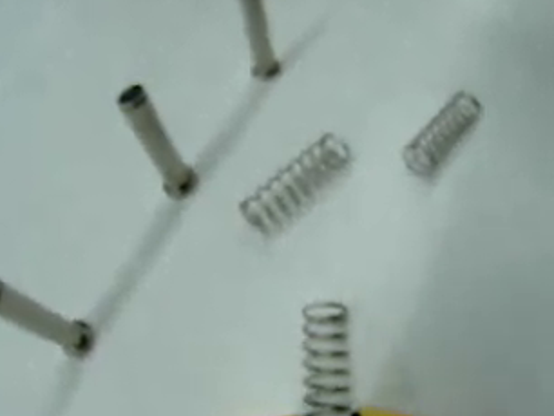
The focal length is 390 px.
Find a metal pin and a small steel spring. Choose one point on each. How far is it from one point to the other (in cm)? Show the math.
Metal pin: pixel (140, 113), depth ≈ 12.4 cm
Small steel spring: pixel (326, 319), depth ≈ 13.7 cm
Difference in the image plane ≈ 10.1 cm
Depth difference = 13.7 - 12.4 = 1.3 cm
Straight-line distance = √(difference in the image plane² + depth difference²) = √(10.1² + 1.3²) = 10.2 cm
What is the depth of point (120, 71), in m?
0.224
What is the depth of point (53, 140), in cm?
19.8
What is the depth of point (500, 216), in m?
0.153
